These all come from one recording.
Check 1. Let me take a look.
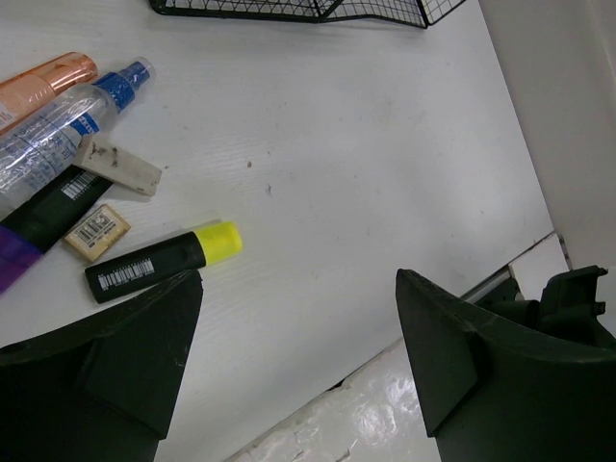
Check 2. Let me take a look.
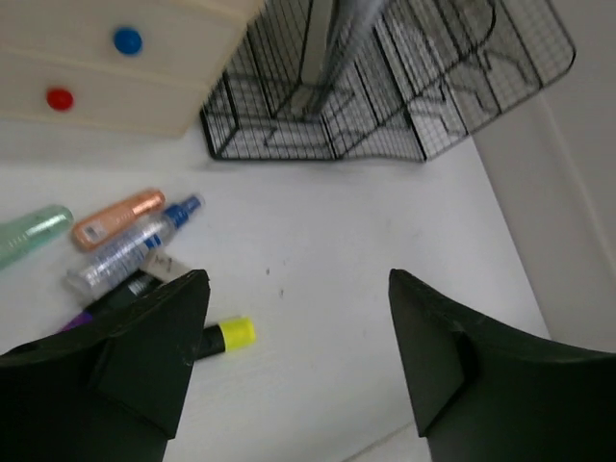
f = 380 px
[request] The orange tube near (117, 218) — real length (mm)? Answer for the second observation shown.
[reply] close to 86 mm
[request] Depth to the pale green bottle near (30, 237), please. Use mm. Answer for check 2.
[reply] It's roughly 285 mm from the lens.
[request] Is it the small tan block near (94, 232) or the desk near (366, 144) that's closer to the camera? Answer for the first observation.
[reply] The closer one is the small tan block.
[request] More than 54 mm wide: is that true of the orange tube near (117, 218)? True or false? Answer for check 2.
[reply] false
